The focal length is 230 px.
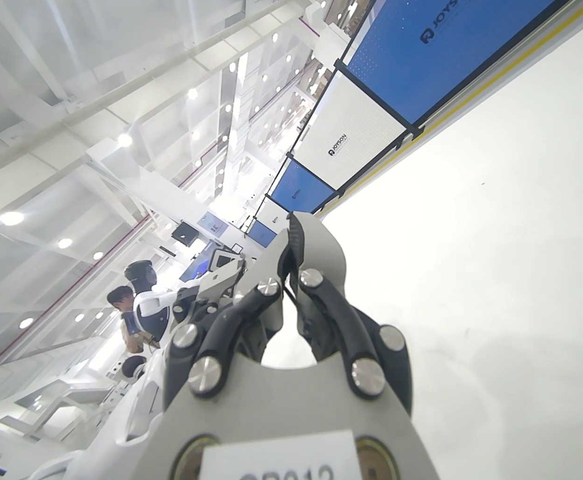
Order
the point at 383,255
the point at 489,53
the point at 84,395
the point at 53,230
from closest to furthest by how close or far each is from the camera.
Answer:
the point at 383,255 → the point at 489,53 → the point at 53,230 → the point at 84,395

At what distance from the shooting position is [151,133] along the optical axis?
5.483 metres

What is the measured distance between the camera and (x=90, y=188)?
5397 mm

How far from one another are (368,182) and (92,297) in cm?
934.5

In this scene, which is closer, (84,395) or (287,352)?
(287,352)

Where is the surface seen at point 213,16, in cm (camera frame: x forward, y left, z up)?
(532.1, 206.3, 595.3)

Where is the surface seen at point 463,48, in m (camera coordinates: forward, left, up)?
(1.525, -1.327, 1.476)

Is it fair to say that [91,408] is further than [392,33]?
Yes

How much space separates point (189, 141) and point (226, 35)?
305.5 cm

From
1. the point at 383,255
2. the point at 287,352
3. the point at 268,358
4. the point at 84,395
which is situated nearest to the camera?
the point at 383,255

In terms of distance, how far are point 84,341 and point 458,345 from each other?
9.889 m

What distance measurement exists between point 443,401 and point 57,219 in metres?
7.858

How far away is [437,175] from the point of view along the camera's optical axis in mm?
328

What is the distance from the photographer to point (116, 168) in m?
4.722

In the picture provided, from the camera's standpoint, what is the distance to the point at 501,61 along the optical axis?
149.2 centimetres

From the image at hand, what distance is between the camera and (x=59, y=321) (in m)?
6.695

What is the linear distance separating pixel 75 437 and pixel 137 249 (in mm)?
5083

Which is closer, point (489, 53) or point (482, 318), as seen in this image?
point (482, 318)

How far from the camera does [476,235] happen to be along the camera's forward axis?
0.212 meters

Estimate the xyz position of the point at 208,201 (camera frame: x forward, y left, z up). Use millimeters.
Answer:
(7876, 3049, 1474)

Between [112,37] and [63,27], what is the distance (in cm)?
81.9

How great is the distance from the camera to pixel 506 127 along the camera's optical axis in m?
0.256

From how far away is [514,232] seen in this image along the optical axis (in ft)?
0.596
